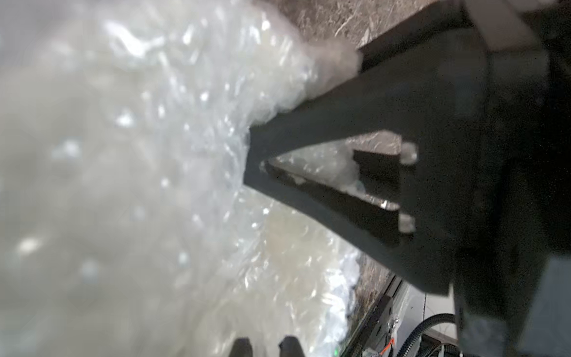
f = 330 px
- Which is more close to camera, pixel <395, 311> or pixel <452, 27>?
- pixel <452, 27>
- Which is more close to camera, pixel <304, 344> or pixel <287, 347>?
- pixel <287, 347>
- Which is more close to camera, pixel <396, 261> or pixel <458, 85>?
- pixel <458, 85>
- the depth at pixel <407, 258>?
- approx. 9.9 centimeters
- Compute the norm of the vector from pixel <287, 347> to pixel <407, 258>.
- approx. 4.2 centimeters
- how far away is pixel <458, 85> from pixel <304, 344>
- approx. 11.6 centimeters
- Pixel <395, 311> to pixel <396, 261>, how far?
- approx. 38.2 centimeters
